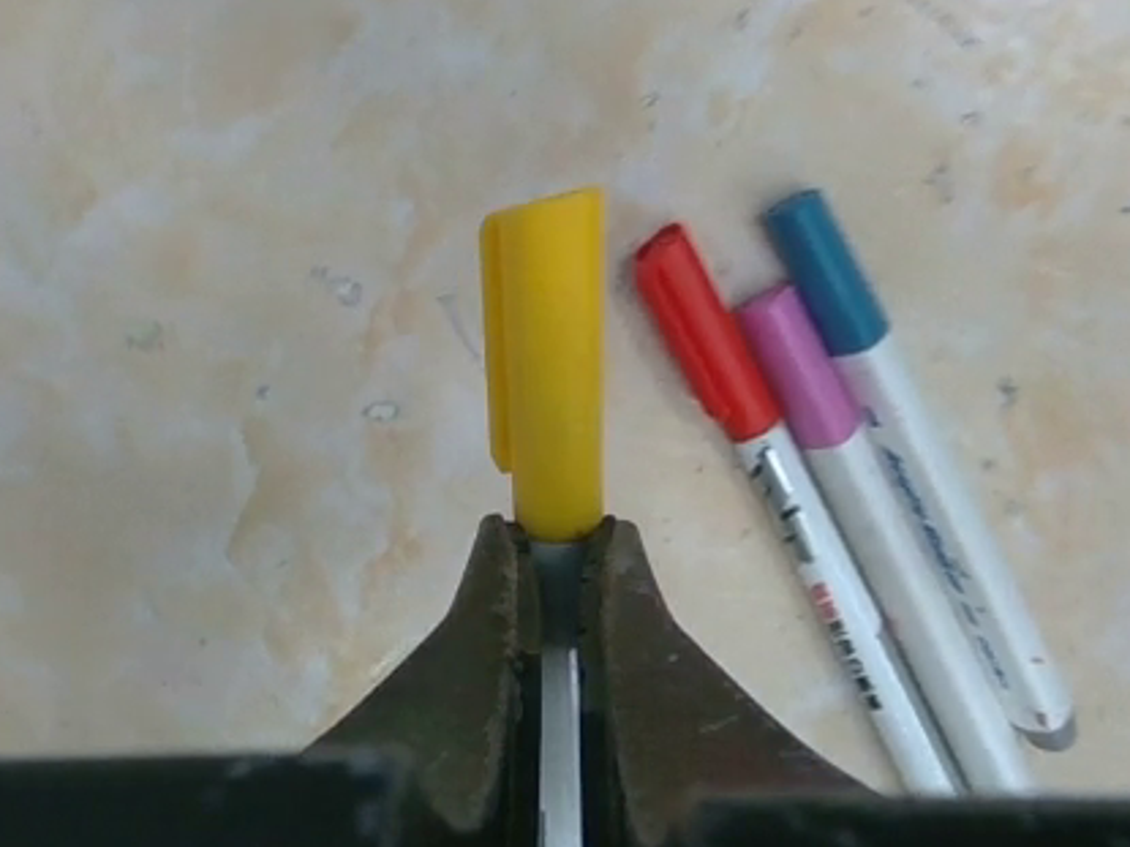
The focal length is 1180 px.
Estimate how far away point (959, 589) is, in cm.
22.9
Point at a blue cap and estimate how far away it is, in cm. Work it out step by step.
Location: (810, 243)
Opposite edges: (788, 200), (865, 350)
Size in pixels = sqrt((865 - 788)^2 + (350 - 200)^2) = 169 px
True size ≈ 3.1 cm
Distance = focal length * true size / size in pixels = 1180 * 3.1 / 169 = 21.6 cm
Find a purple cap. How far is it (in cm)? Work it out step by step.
Location: (810, 388)
Opposite edges: (763, 294), (837, 443)
Size in pixels = sqrt((837 - 763)^2 + (443 - 294)^2) = 166 px
True size ≈ 3.1 cm
Distance = focal length * true size / size in pixels = 1180 * 3.1 / 166 = 22.0 cm
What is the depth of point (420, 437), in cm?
22.8
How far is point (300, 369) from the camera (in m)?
0.23
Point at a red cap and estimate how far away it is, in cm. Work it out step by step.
Location: (673, 279)
Opposite edges: (648, 239), (758, 434)
Size in pixels = sqrt((758 - 648)^2 + (434 - 239)^2) = 224 px
True size ≈ 4.1 cm
Distance = focal length * true size / size in pixels = 1180 * 4.1 / 224 = 21.6 cm
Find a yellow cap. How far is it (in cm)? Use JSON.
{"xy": [537, 238], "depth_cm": 12.7}
